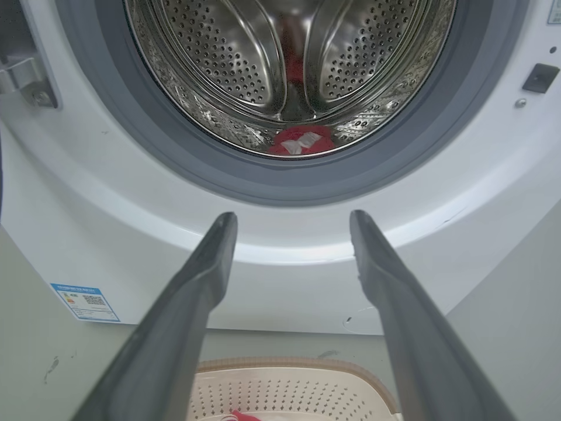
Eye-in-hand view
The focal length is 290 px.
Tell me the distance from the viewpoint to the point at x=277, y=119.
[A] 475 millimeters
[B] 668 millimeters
B

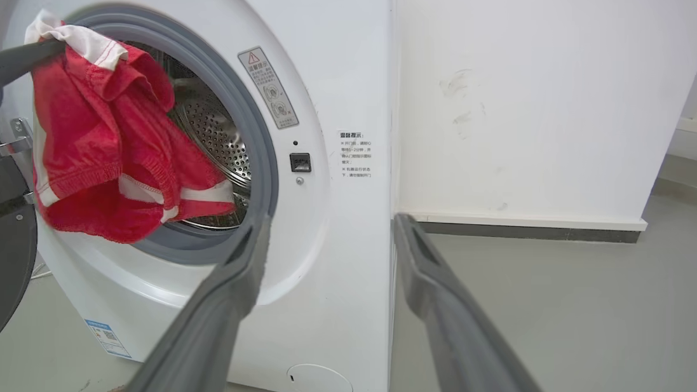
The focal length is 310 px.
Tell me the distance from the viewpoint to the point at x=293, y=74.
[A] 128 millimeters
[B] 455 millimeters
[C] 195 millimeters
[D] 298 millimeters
D

